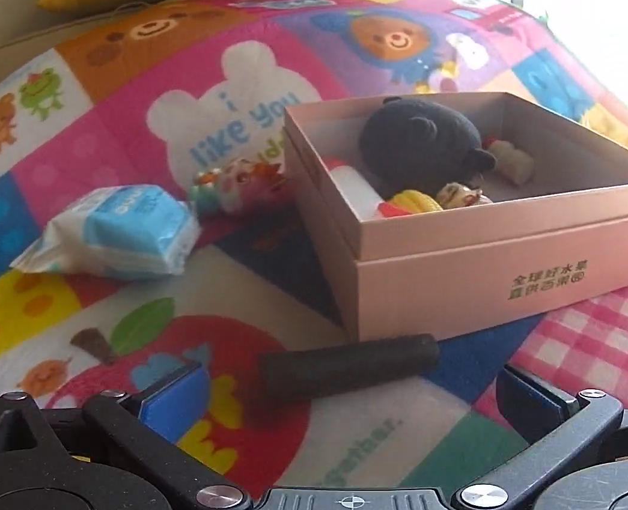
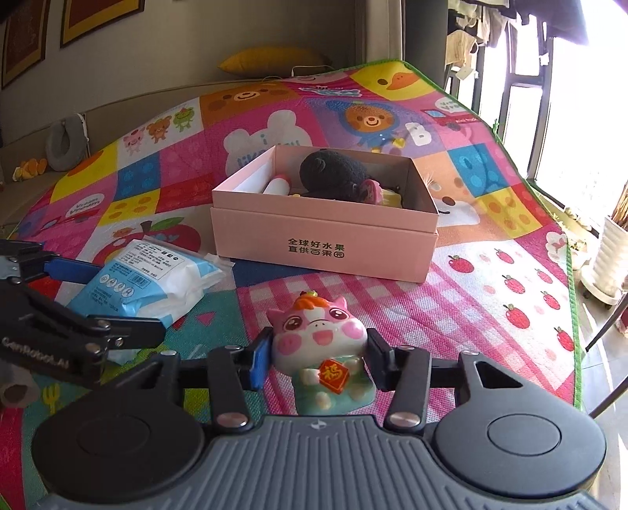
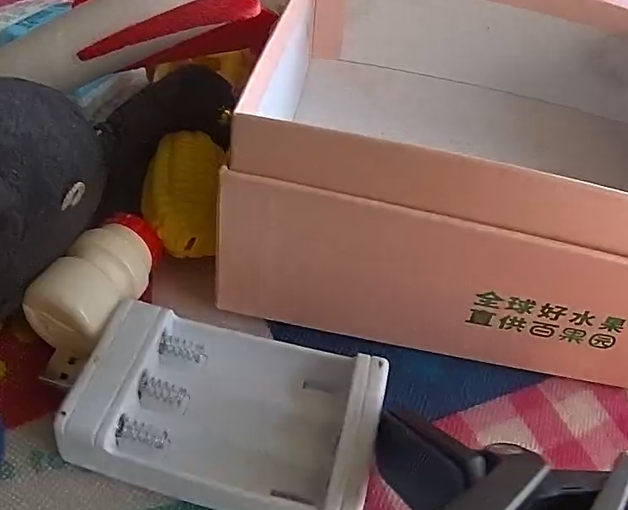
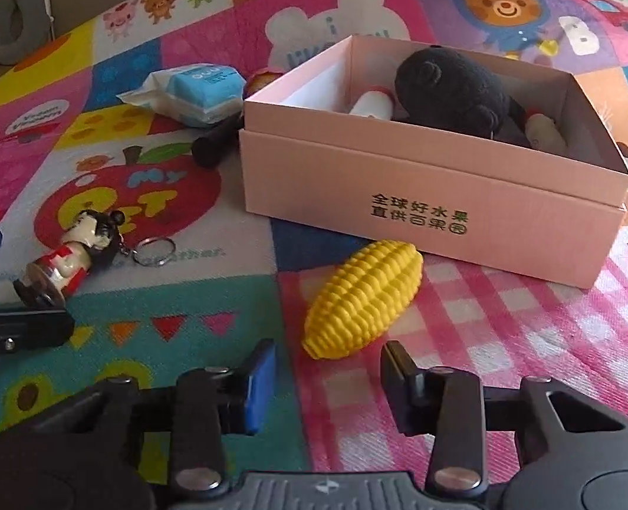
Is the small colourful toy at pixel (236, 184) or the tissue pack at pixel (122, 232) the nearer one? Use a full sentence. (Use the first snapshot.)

Comparing the small colourful toy at pixel (236, 184) with the tissue pack at pixel (122, 232), the nearer to the camera is the tissue pack.

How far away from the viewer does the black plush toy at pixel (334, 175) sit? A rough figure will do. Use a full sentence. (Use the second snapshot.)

Seen from the camera, the black plush toy at pixel (334, 175) lies at a depth of 33cm.

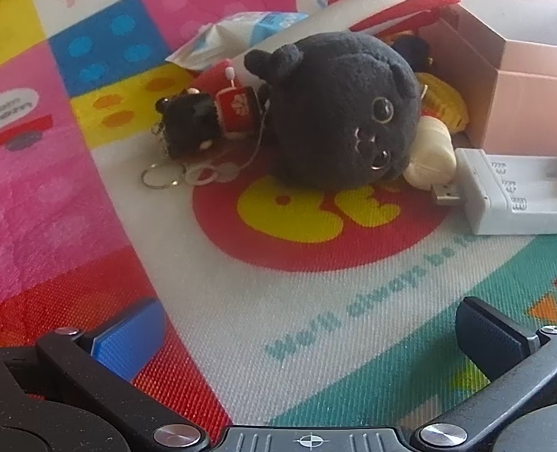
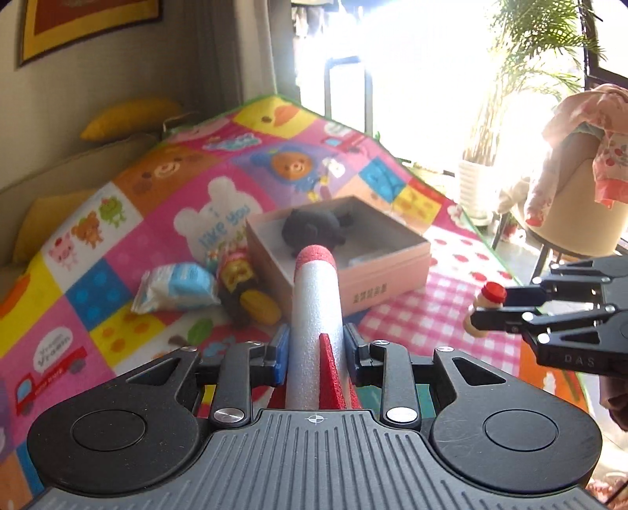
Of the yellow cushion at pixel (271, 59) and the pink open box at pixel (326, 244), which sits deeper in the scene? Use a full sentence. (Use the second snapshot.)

Measured from the camera, the farther of the yellow cushion at pixel (271, 59) and the pink open box at pixel (326, 244) is the yellow cushion.

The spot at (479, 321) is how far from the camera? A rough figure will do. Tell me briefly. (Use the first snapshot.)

The depth of the spot at (479, 321) is 20cm.

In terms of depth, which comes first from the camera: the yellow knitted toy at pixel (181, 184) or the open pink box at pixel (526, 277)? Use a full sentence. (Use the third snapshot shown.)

Of the two, the yellow knitted toy at pixel (181, 184) and the open pink box at pixel (526, 277), the one nearest the camera is the open pink box.

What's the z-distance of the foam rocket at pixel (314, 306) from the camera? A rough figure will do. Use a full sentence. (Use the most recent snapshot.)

From the lens, the foam rocket at pixel (314, 306) is about 14cm away.

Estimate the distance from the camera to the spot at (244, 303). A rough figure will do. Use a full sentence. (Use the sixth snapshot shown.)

The spot at (244, 303) has a depth from the camera of 34cm.

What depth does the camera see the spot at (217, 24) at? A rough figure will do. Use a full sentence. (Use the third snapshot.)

Relative to the camera, the spot at (217, 24) sits at a depth of 19cm.

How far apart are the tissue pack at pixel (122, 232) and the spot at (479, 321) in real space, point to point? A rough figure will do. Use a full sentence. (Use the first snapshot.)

The segment joining the tissue pack at pixel (122, 232) and the spot at (479, 321) has a length of 20cm.

